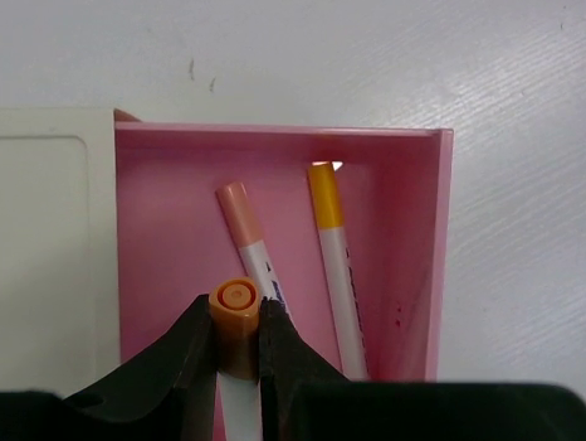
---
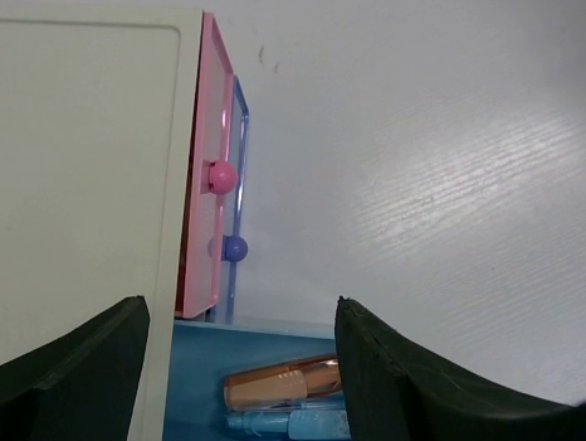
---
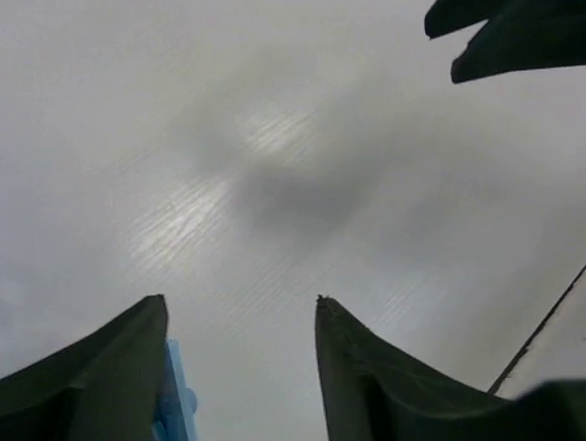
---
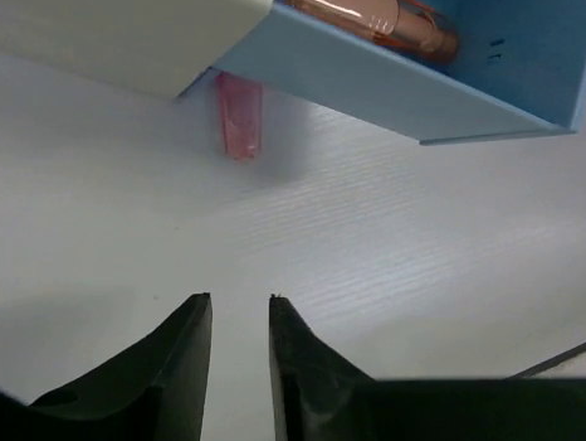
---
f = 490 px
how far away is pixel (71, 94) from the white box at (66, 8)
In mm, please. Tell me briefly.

Best guess: 107 millimetres.

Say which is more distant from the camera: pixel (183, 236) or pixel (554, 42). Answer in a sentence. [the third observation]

Pixel (183, 236) is deeper.

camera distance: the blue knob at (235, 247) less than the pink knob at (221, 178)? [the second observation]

No.

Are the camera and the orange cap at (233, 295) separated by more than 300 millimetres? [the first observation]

No.

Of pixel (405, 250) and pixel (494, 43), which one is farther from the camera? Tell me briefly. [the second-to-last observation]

Farther: pixel (405, 250)

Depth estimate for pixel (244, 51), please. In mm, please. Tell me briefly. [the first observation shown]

320 millimetres.

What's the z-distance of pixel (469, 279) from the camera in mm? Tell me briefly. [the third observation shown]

483 millimetres or so.

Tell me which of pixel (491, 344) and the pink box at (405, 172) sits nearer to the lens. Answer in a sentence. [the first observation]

The pink box at (405, 172) is in front.

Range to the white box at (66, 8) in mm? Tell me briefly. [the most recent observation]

152 millimetres.

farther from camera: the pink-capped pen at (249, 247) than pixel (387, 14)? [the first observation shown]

No.

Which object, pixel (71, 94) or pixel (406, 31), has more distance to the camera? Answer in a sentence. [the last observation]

That would be pixel (71, 94).

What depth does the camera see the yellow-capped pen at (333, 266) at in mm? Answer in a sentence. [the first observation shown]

The camera is 233 millimetres from the yellow-capped pen at (333, 266).

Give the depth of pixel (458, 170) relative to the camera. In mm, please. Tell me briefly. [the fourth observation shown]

Somewhere near 339 millimetres.

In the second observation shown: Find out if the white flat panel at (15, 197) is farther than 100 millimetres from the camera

Yes.

